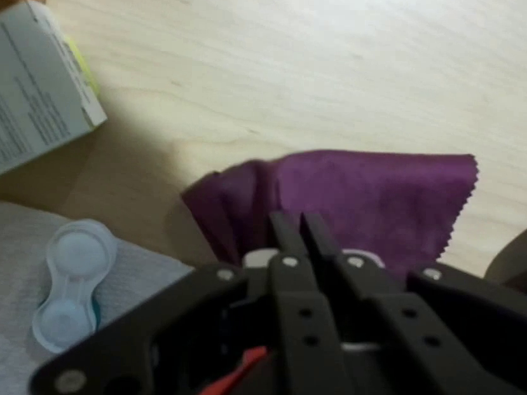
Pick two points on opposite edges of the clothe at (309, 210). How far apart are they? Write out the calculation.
Actual span ≈ 12.3 cm
Endpoints: (186, 206), (458, 216)
Span in pixels = √((458 − 186)² + (216 − 206)²) = 272 px
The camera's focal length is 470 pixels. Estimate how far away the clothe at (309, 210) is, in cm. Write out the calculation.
Depth = focal length × actual span ÷ span in pixels = 470 × 12.3 ÷ 272 = 21.3 cm
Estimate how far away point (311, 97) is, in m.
0.212
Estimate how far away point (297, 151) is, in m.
0.219
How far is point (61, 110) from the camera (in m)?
0.177
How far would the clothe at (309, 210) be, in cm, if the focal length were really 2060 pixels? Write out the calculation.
Depth = focal length × actual span ÷ span in pixels = 2060 × 12.3 ÷ 272 = 93.2 cm
